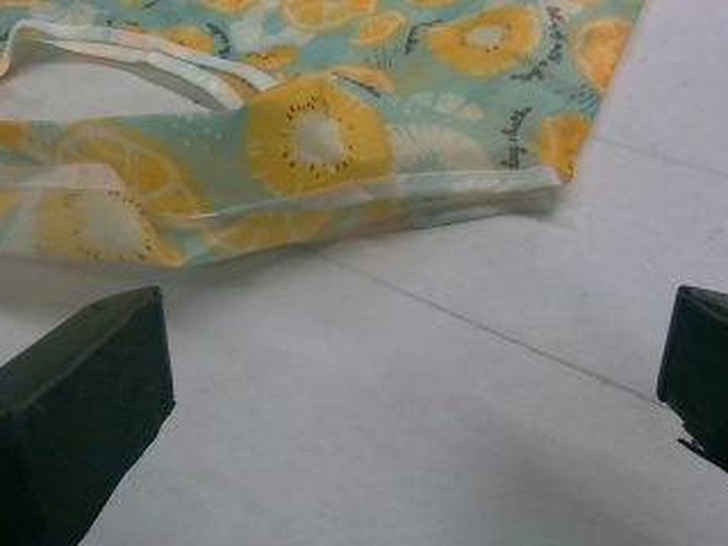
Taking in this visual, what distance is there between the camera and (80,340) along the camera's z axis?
69 mm

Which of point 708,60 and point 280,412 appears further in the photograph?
point 708,60

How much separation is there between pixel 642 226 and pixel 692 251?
0.016m

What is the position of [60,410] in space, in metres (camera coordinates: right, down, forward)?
(-0.037, 0.017, 0.060)

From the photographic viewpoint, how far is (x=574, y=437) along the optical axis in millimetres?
130

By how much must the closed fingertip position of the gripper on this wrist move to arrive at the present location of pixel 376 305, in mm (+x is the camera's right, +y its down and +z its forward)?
(-6, 4, 43)

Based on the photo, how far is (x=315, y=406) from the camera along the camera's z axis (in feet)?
0.462

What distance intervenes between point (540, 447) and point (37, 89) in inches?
10.45

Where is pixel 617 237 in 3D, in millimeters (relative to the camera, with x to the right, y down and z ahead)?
(83, -12, 160)

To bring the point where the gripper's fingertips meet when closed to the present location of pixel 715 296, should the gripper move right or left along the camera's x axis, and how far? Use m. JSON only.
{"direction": "right", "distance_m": 0.050}

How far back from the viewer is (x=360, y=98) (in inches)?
6.06

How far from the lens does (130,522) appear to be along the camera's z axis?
129 mm

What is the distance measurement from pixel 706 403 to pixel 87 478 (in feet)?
0.308

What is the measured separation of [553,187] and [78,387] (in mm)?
151

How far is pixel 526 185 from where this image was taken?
16.3 cm

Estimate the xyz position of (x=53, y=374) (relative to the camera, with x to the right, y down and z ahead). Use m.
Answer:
(-0.038, 0.012, 0.061)

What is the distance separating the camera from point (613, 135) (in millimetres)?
183

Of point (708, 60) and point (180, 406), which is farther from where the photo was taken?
point (708, 60)

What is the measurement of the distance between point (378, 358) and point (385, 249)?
0.126ft

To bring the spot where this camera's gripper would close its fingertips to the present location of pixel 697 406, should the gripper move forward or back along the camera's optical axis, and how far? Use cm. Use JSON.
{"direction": "back", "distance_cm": 3.0}

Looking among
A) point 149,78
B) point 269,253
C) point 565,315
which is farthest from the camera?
point 149,78

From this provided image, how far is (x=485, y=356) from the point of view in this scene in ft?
0.472

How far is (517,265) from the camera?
6.22 inches

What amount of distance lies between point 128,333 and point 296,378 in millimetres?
75

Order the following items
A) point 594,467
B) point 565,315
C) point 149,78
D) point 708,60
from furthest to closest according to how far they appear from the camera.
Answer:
1. point 149,78
2. point 708,60
3. point 565,315
4. point 594,467

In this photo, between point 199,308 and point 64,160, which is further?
point 199,308

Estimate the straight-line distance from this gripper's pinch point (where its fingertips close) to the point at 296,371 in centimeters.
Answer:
5.1
